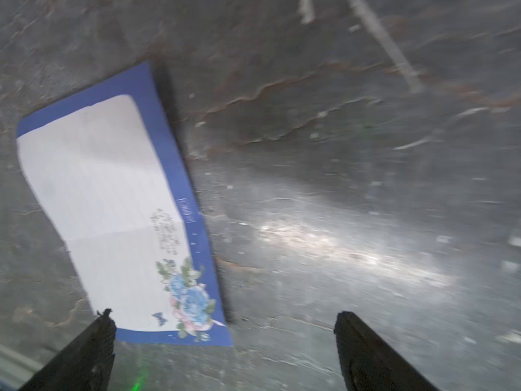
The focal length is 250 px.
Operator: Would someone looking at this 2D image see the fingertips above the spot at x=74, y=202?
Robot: No
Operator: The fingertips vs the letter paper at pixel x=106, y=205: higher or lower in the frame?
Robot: Lower
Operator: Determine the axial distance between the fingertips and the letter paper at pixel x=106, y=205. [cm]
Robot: 8.7 centimeters
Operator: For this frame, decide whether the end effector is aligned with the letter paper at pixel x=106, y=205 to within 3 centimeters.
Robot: No
